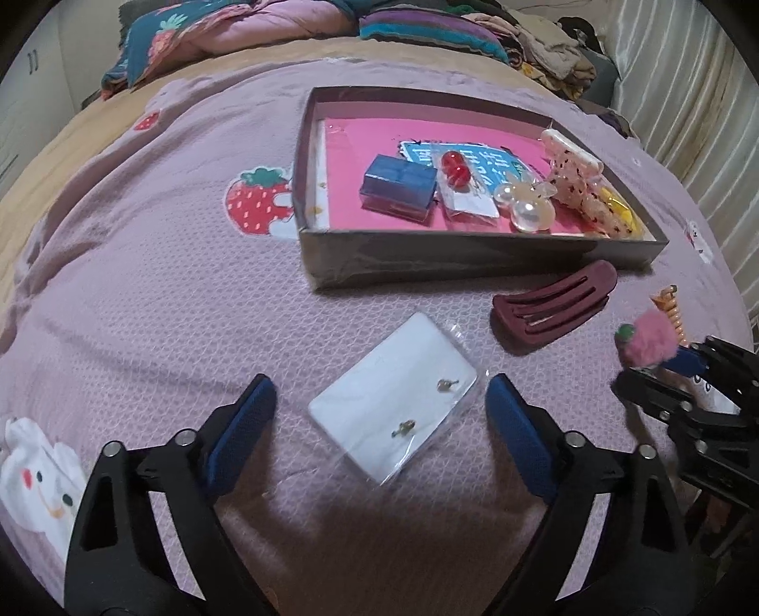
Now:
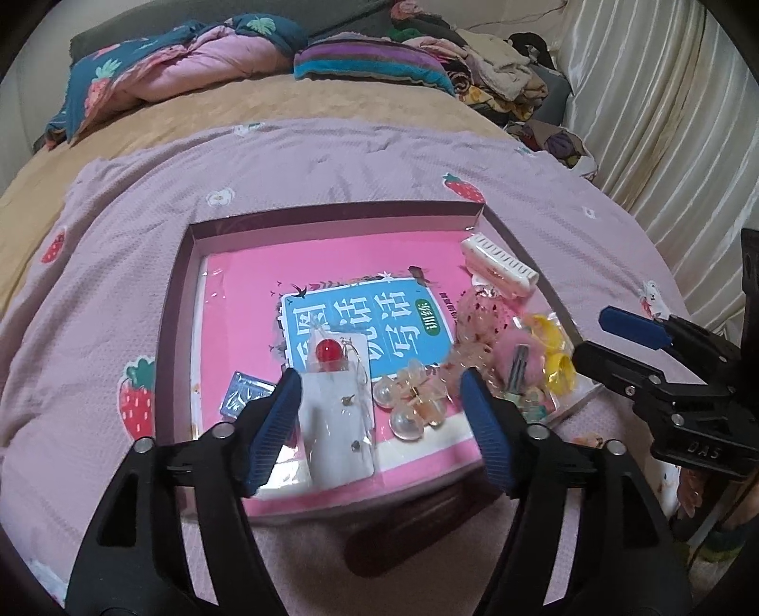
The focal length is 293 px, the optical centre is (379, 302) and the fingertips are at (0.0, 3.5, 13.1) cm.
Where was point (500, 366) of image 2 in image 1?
[584, 206]
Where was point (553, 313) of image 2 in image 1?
[618, 193]
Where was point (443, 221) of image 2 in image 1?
[523, 126]
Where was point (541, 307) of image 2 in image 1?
[607, 190]
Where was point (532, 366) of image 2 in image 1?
[609, 213]
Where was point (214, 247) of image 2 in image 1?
[332, 113]
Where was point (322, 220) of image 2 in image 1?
[429, 103]
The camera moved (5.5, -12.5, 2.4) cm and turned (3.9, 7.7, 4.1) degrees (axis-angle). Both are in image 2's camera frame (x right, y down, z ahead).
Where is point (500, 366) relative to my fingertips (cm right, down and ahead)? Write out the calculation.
In image 1: (584, 206)
Lens distortion: too large to triangulate
Depth ≈ 18.5 cm
Right of the camera ≈ 8.3 cm
Down from the camera ≈ 4.4 cm
From the fingertips = (right, down, depth) − fingertips = (8.3, 4.4, 18.5) − (0.0, 3.5, 13.1) = (8.3, 0.9, 5.4) cm
Between the fingers? no
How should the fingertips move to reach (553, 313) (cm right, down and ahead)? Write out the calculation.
In image 1: (618, 193)
Lens distortion: too large to triangulate
Depth ≈ 22.9 cm
Right of the camera ≈ 15.6 cm
Down from the camera ≈ 0.9 cm
From the fingertips = (right, down, depth) − fingertips = (15.6, 0.9, 22.9) − (0.0, 3.5, 13.1) = (15.6, -2.6, 9.8) cm
Between the fingers? no
